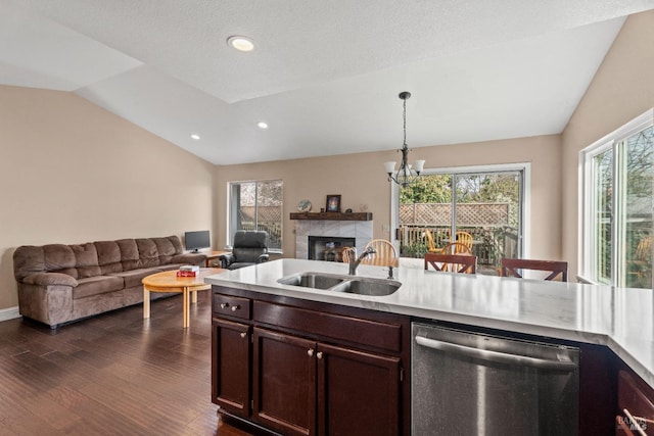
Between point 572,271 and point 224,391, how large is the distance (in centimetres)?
440

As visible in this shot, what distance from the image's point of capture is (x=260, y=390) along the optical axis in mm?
1812

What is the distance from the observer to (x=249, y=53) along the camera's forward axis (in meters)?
2.17

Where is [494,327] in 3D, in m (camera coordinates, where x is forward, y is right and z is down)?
(1.25, 0.68, 0.44)

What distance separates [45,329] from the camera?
3658 mm

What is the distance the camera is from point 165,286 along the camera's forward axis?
12.2ft

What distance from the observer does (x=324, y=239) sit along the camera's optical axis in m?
6.18

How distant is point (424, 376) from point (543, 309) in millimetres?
602

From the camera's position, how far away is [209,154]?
21.8 feet

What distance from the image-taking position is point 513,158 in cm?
471

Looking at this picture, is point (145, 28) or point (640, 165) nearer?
point (145, 28)

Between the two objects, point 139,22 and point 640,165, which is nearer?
point 139,22

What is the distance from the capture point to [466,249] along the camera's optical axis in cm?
450

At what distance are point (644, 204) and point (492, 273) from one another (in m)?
2.68

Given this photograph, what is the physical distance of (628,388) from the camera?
100cm

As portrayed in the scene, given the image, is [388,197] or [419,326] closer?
[419,326]

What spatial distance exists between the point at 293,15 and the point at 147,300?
386 centimetres

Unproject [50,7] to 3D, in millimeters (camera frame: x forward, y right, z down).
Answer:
(2084, -1866, -1421)

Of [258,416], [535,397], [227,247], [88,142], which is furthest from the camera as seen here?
[227,247]

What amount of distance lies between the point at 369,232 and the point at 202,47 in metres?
4.16

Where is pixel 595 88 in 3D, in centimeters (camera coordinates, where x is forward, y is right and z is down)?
(327, 284, -138)

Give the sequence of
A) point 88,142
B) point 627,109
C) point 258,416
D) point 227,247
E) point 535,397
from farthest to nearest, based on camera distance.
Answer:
point 227,247 → point 88,142 → point 627,109 → point 258,416 → point 535,397

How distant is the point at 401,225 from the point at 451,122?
195 cm
